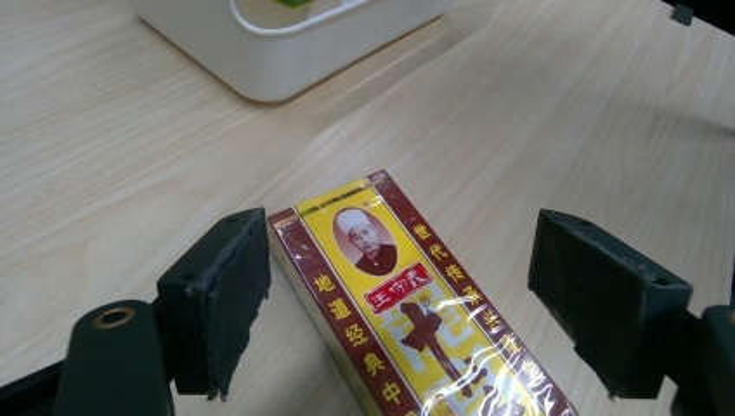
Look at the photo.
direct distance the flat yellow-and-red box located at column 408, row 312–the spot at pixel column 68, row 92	0.20 m.
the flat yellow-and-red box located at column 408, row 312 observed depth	0.14 m.
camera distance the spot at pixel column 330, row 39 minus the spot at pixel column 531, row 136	-0.05 m.
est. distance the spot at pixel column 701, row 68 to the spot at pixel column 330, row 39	0.37 m.
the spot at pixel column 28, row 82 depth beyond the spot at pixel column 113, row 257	0.04 m.
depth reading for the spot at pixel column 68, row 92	0.19 m.
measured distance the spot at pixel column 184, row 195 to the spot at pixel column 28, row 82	0.11 m.
